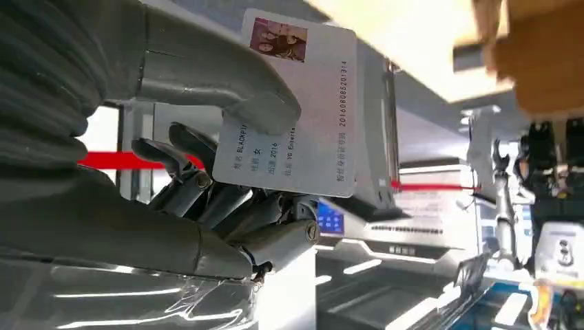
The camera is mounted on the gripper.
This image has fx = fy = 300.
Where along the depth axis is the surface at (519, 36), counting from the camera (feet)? 0.6 feet
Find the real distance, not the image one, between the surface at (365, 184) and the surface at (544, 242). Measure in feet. 3.6 feet
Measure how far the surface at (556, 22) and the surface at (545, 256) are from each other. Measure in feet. 6.4 feet
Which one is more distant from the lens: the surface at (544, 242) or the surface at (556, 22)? the surface at (544, 242)
